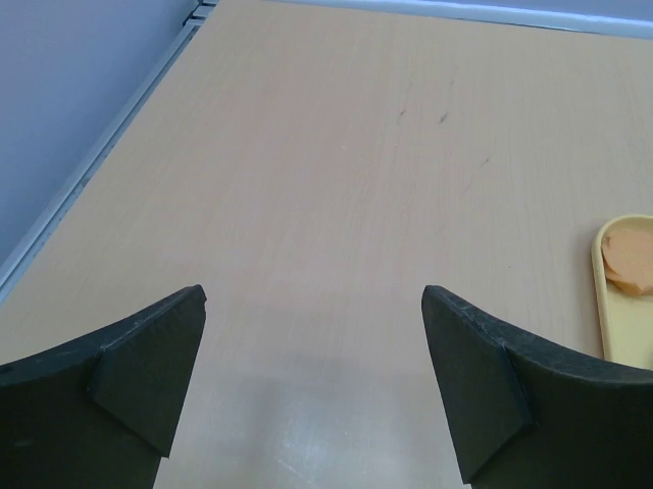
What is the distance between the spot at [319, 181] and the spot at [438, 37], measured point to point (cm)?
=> I'd say 21.7 cm.
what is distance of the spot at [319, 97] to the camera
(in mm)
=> 340 mm.
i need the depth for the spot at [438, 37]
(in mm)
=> That's 386 mm.
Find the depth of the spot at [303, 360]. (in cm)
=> It's about 22.3 cm away.
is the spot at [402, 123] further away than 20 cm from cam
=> Yes
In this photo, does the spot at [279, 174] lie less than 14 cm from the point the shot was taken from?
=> No
